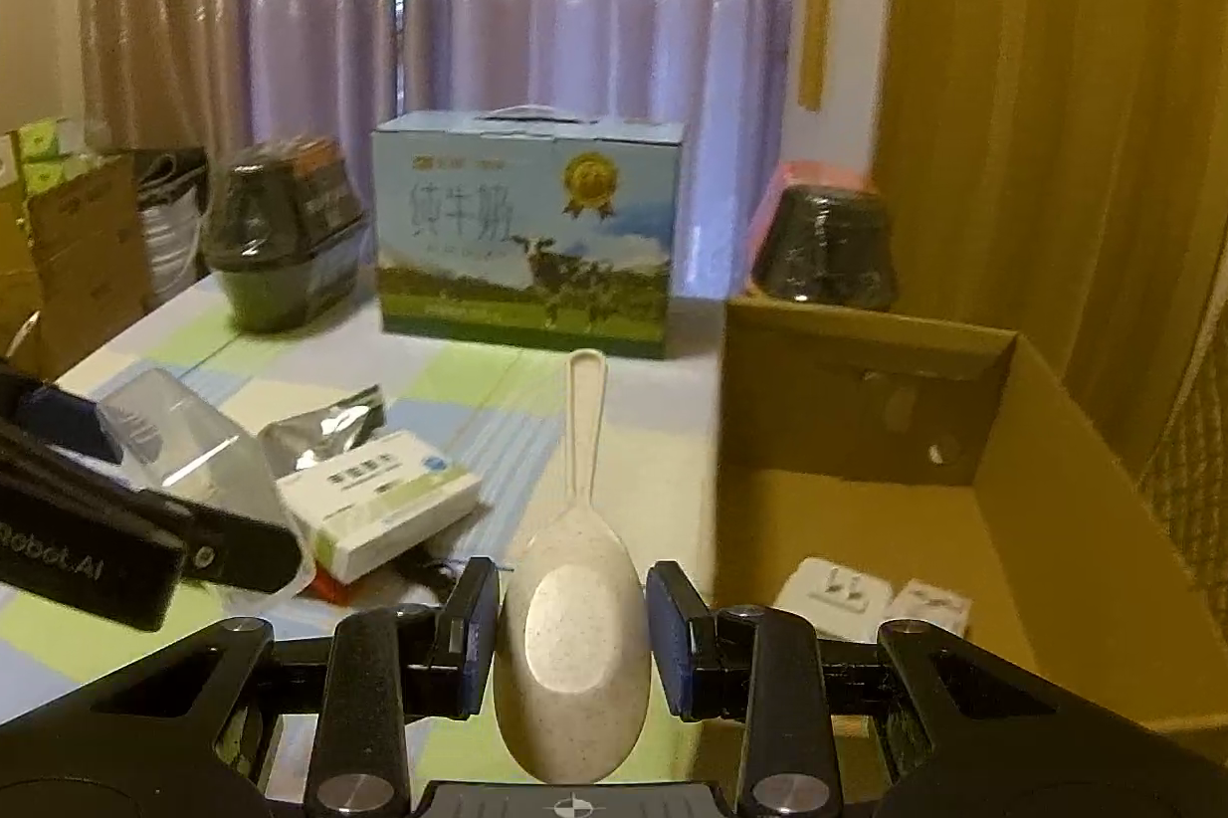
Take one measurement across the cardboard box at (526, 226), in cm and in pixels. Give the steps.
Physical size ≈ 27.2 cm
Edges: (375, 212), (673, 240)
Size in the image = √((673 - 375)² + (240 - 212)²) = 299 px
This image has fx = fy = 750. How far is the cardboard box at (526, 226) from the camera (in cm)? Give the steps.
Distance from the camera = focal length · physical size / size in the image = 750 · 27.2 / 299 = 68.2 cm
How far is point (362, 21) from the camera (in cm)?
146.5
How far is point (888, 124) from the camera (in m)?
0.695
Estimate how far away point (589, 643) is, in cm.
12.4
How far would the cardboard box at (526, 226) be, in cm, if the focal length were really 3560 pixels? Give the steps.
Distance from the camera = focal length · physical size / size in the image = 3560 · 27.2 / 299 = 323.9 cm
